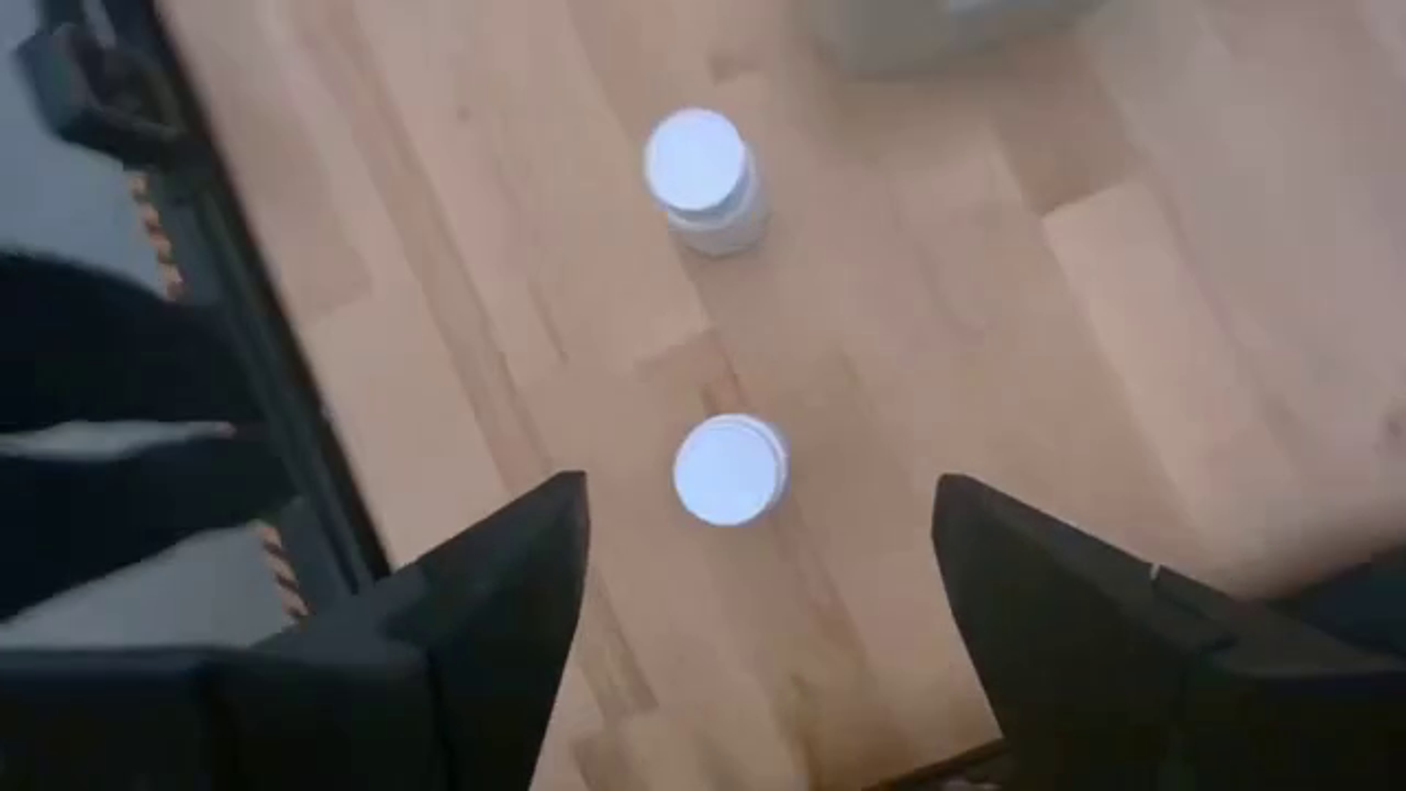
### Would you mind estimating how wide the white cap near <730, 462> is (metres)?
0.036 m

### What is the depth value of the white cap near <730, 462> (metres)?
0.232 m

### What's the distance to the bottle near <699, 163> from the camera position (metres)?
0.239 m

